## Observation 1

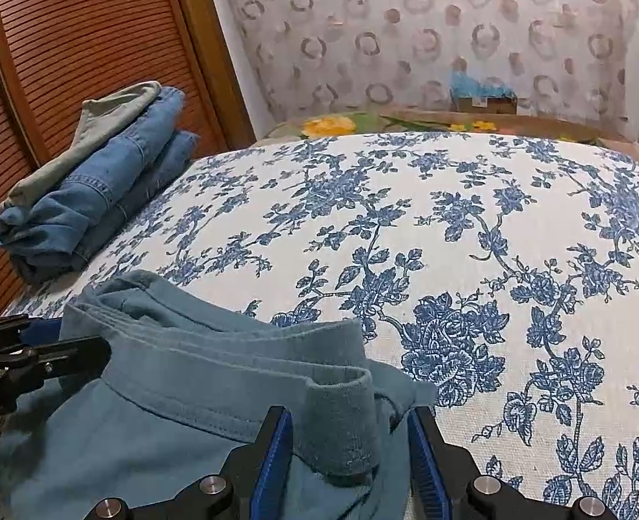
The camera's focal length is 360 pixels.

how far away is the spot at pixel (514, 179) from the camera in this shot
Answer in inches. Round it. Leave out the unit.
11
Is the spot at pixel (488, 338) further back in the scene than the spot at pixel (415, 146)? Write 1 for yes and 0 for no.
0
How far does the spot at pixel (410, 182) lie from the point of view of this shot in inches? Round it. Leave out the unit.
12
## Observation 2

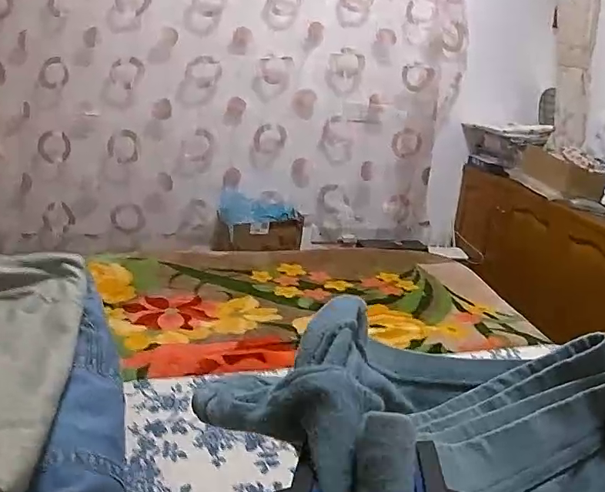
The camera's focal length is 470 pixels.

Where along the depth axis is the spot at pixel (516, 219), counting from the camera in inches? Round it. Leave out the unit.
75
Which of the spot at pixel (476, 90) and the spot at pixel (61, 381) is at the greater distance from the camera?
spot at pixel (476, 90)
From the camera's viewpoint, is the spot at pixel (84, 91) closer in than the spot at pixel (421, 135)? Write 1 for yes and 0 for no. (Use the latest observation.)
1
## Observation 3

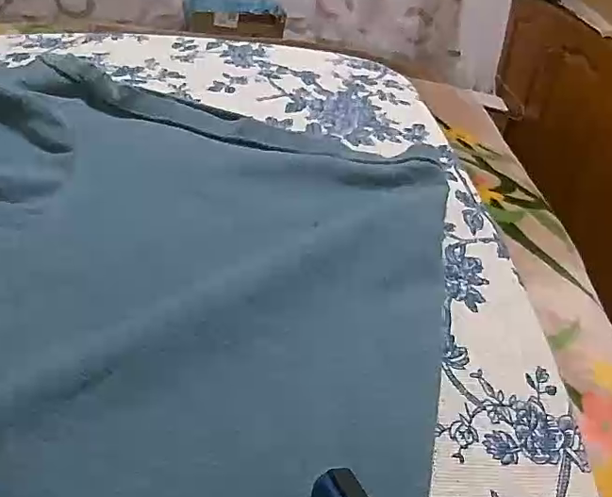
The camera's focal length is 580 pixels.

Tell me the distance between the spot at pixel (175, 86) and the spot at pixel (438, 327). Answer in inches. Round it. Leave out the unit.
9
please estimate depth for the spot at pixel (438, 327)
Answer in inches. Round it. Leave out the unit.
8
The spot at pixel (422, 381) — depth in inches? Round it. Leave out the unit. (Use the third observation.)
7
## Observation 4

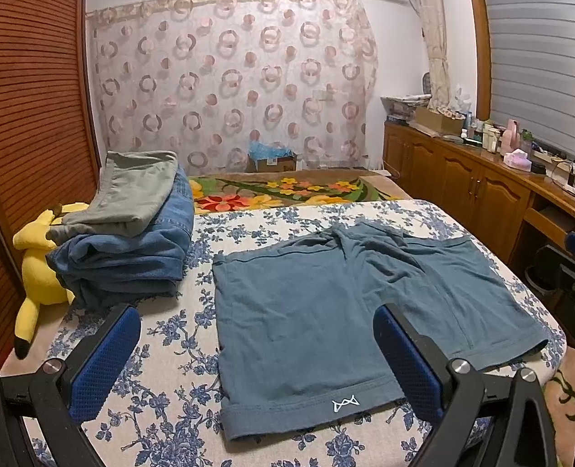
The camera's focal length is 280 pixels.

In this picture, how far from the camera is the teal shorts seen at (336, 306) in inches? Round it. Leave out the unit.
13
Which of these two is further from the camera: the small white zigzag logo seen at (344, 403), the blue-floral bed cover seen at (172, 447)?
small white zigzag logo
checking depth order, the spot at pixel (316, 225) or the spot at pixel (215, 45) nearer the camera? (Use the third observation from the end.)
spot at pixel (215, 45)
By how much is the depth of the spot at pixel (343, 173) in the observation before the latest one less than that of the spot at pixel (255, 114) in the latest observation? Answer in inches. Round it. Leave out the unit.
68
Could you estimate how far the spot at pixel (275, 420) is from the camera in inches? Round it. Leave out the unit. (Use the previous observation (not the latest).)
6
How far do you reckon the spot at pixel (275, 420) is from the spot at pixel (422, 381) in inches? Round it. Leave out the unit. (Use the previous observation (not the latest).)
2
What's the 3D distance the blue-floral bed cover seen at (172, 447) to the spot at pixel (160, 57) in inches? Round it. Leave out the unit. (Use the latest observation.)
89
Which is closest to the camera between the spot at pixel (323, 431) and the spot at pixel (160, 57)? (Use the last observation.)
spot at pixel (323, 431)
